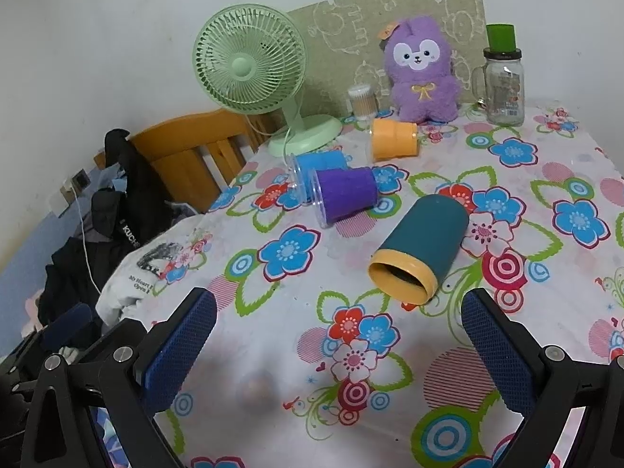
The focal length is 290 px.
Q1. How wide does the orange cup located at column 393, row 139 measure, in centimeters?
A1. 7 centimeters.

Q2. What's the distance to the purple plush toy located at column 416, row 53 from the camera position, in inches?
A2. 19 inches.

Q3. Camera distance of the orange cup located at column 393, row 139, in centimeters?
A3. 44 centimeters.

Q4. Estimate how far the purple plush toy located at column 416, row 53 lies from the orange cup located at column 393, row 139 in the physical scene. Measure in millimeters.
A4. 205 millimeters.

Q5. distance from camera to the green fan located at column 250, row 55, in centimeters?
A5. 43 centimeters.

